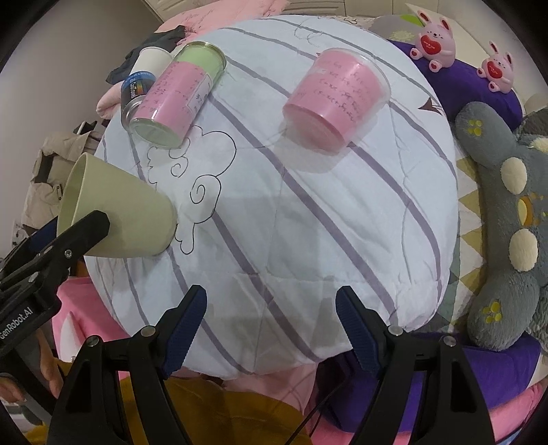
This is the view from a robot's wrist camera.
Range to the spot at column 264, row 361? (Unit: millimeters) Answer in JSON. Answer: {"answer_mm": 143}
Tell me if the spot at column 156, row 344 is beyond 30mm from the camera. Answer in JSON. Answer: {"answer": true}
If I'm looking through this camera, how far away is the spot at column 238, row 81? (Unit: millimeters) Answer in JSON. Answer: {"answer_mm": 204}
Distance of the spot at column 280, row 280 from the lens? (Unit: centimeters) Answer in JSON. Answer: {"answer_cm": 14.9}
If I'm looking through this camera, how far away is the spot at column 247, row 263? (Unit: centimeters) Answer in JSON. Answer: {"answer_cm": 15.8}
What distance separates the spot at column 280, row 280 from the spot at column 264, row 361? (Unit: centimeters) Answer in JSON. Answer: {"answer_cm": 6.7}
